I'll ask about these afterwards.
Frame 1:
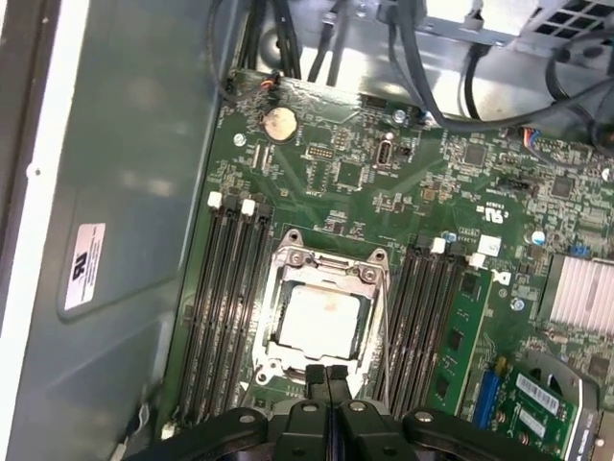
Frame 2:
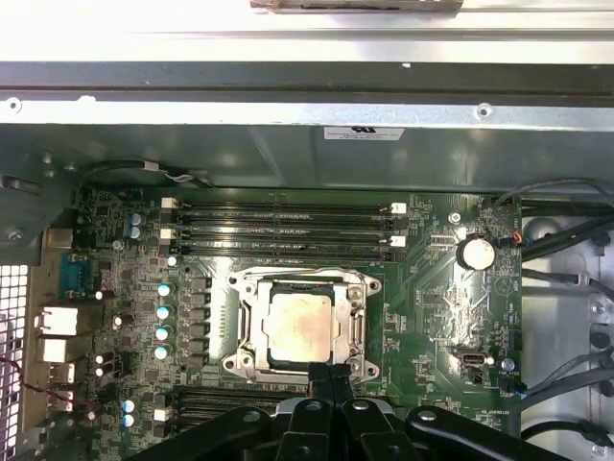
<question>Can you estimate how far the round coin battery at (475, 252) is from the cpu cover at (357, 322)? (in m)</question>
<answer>roughly 0.089 m</answer>
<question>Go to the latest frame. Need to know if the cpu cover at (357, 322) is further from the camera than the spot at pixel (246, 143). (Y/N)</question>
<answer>Y</answer>
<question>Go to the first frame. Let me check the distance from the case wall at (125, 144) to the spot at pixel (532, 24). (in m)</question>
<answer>roughly 0.243 m</answer>
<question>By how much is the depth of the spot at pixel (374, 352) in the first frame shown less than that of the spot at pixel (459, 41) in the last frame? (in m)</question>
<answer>0.037 m</answer>
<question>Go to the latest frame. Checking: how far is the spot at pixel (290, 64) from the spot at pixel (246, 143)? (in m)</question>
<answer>roughly 0.064 m</answer>
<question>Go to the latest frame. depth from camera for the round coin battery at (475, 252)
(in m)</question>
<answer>roughly 0.244 m</answer>
